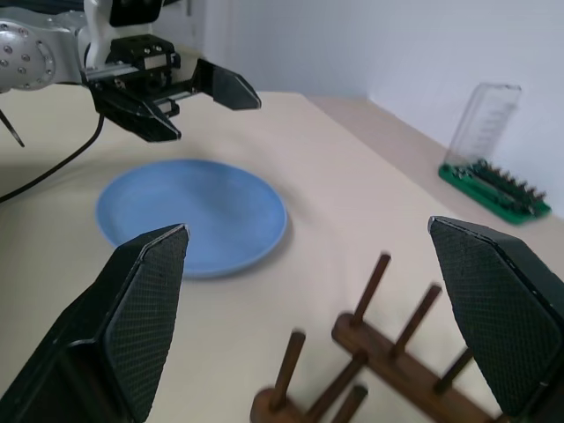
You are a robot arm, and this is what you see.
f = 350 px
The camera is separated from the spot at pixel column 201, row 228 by 35.9 cm.
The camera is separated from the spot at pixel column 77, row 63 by 29.7 cm.
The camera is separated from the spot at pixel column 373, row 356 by 26.4 cm.
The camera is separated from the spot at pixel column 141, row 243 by 8.0 cm.
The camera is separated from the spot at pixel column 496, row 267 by 7.3 cm.
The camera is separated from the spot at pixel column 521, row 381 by 6.6 cm.
